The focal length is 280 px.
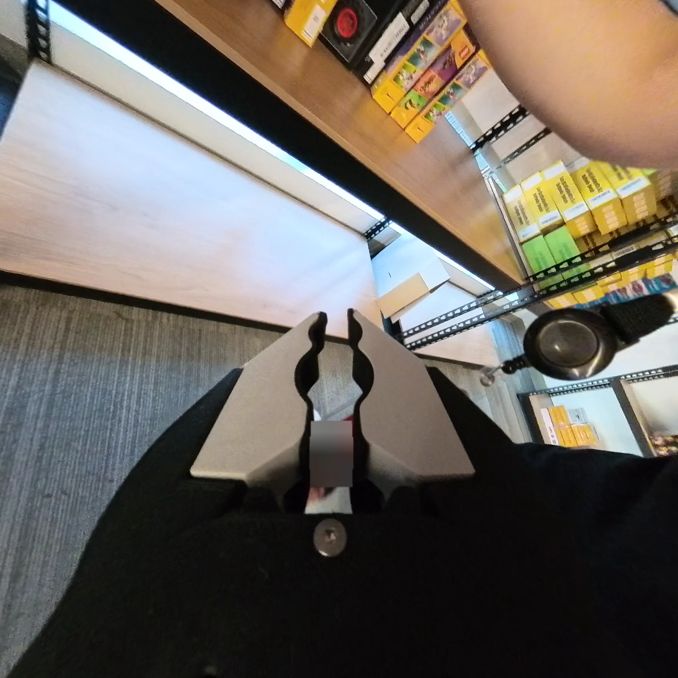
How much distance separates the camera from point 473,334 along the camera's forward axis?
2035mm

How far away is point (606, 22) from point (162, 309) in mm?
871

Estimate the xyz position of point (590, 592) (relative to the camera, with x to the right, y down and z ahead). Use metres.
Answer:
(0.042, 0.042, 0.047)

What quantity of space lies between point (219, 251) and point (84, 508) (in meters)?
0.690

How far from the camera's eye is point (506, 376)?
7.920ft

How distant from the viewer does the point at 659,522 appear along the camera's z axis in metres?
0.190

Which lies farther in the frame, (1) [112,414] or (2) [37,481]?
(1) [112,414]

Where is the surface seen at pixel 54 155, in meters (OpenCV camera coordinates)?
(-0.663, -0.428, 0.663)

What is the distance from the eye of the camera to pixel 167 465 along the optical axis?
0.066 metres

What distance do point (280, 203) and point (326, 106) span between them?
31.23 inches

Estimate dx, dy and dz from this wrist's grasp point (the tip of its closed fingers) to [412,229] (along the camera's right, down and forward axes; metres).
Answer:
(0.149, -0.208, 0.424)

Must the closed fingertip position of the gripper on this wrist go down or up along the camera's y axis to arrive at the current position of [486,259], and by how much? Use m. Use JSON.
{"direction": "up", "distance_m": 0.185}

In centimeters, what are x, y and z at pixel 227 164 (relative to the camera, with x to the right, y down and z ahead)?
(-39.5, -62.1, 101.1)

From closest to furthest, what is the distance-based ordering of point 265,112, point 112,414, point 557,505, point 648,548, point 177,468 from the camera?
point 177,468, point 648,548, point 557,505, point 265,112, point 112,414

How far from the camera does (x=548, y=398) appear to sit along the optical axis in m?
2.602

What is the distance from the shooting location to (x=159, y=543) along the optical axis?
0.173ft

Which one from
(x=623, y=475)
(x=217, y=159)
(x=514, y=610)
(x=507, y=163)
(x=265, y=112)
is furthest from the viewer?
(x=507, y=163)

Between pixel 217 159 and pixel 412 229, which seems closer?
pixel 412 229

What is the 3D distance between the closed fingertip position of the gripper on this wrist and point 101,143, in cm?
98.8

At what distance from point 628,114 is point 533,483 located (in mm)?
289

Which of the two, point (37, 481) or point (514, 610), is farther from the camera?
point (37, 481)

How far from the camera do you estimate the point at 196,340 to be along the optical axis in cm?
82.6

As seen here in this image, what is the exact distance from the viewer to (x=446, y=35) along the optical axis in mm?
460

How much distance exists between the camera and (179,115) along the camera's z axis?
873 millimetres

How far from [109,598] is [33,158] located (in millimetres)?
977

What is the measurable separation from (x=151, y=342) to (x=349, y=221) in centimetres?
101.3

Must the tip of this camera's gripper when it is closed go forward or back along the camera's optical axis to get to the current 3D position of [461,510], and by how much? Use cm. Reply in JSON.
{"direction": "back", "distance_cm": 9.5}
